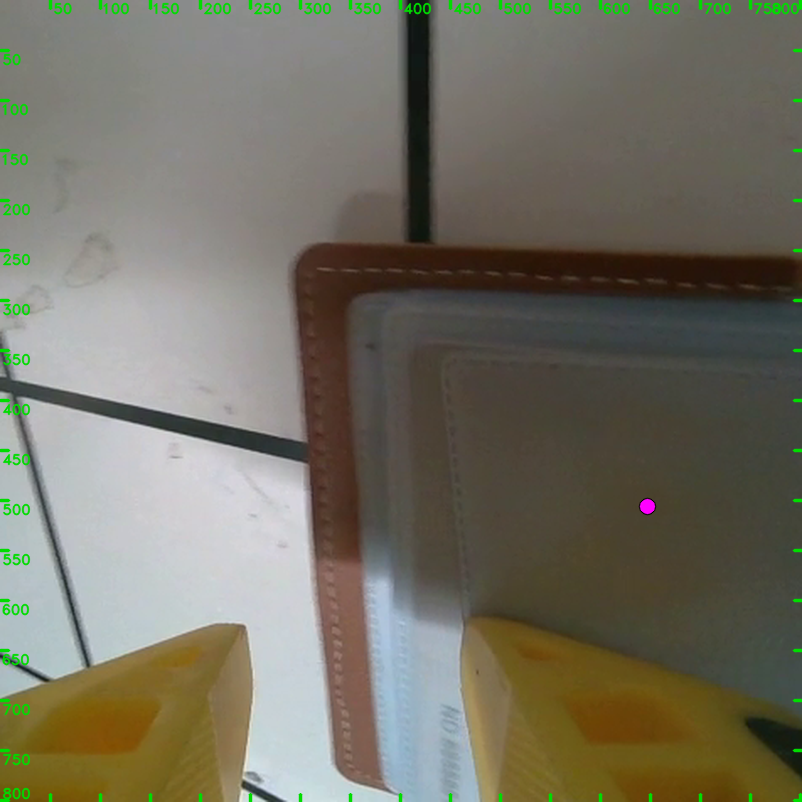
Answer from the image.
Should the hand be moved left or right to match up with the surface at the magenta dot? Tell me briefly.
Right, that's it.
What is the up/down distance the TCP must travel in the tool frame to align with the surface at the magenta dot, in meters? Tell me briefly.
Go 0.029 metres up.
